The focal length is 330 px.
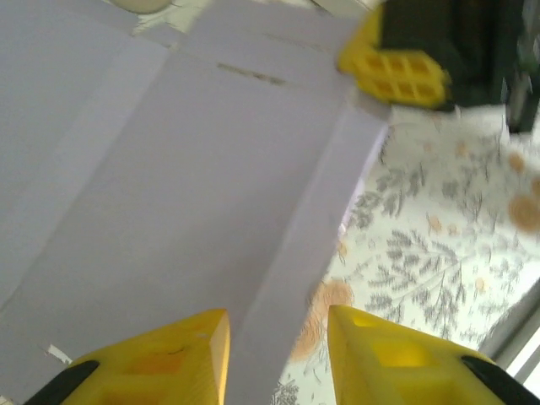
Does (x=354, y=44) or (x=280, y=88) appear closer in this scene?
(x=354, y=44)

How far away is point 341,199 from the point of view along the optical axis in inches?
6.85

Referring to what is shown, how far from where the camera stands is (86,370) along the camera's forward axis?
0.201 feet

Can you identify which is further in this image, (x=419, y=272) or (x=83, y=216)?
(x=419, y=272)

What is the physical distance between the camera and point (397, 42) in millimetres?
157

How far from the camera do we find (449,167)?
1.056 feet

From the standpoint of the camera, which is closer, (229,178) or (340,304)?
(229,178)

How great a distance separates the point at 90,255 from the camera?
0.192 metres

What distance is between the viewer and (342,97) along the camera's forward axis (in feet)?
0.637

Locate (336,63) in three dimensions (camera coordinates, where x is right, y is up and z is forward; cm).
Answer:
(3.9, 8.6, 20.3)

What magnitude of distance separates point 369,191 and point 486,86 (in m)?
0.149

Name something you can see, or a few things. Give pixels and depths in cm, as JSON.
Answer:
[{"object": "box", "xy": [186, 194], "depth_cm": 19.2}]

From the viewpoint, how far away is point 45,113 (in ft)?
0.788

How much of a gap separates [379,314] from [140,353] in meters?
0.239

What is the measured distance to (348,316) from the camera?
0.082 m

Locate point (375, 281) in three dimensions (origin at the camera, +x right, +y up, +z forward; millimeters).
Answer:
(87, -66, 276)

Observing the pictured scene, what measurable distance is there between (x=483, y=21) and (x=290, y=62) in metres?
0.105

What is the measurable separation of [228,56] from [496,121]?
0.299m
